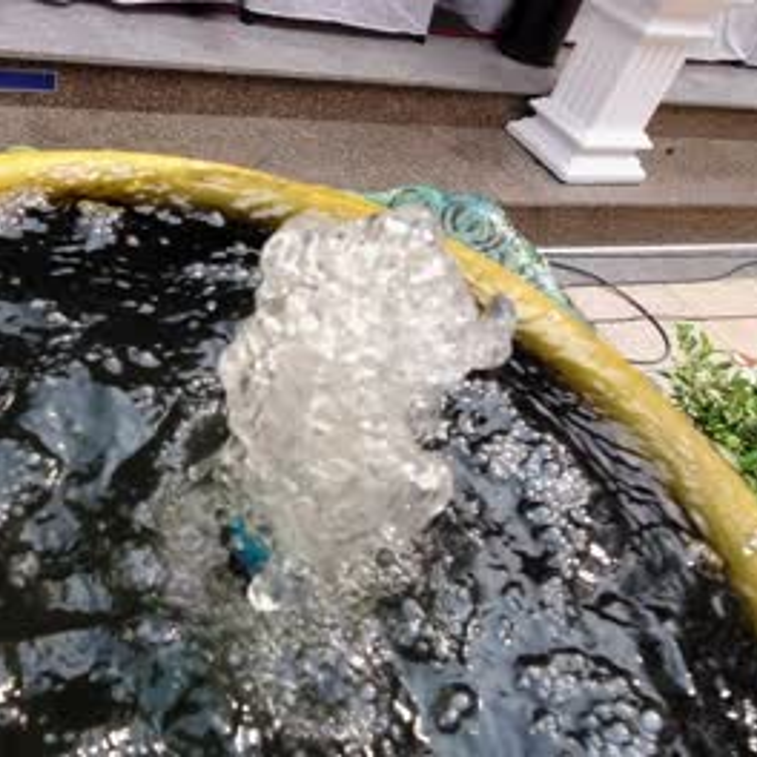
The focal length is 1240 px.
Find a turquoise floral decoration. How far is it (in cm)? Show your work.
Position in the image: (480, 233)
Endpoints: (371, 193), (572, 305)
Size in pixels = sqrt((572 - 371)^2 + (305 - 193)^2) = 230 px
Real size ≈ 20.1 cm
Depth = focal length * real size / size in pixels = 1240 * 20.1 / 230 = 108.4 cm
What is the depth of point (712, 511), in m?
0.816
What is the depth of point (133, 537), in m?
0.734
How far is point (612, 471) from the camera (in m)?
0.832
